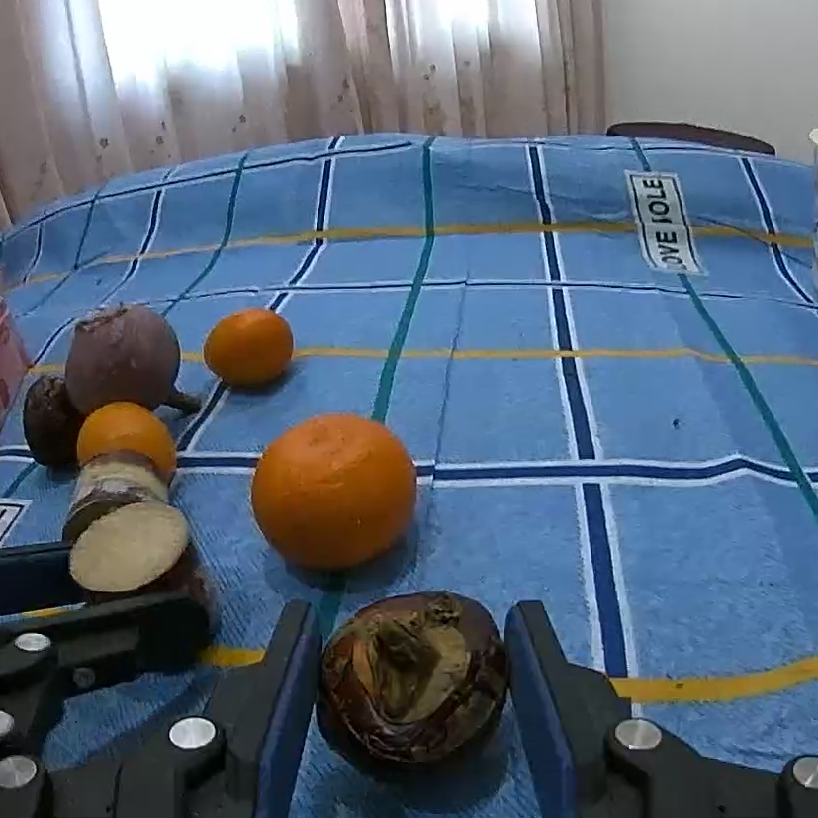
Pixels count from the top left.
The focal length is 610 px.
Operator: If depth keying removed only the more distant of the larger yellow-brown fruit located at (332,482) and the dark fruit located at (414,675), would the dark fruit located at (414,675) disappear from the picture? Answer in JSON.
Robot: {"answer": "no"}
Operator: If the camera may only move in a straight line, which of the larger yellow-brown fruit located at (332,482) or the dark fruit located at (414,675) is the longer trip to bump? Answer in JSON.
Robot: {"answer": "the larger yellow-brown fruit"}
